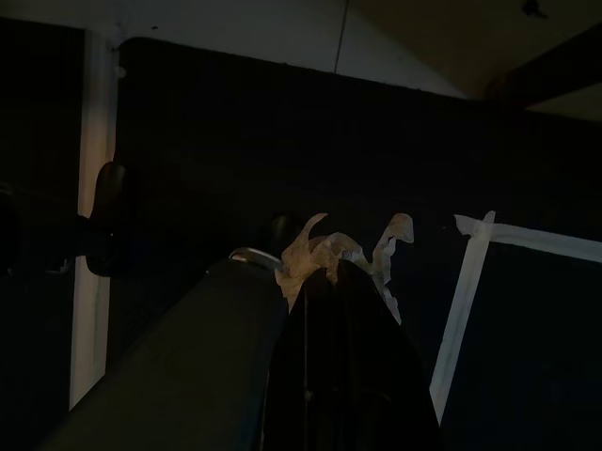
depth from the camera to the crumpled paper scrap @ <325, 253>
Approx. 11.5 cm
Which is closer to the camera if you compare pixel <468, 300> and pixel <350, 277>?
Pixel <350, 277>
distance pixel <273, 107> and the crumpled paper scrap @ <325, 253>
Approx. 52.8 cm
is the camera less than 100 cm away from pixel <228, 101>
Yes
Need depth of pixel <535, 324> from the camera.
Approx. 62.7 cm
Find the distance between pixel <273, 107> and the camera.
Approx. 60.3 cm
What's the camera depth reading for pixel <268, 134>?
Approx. 60.8 cm
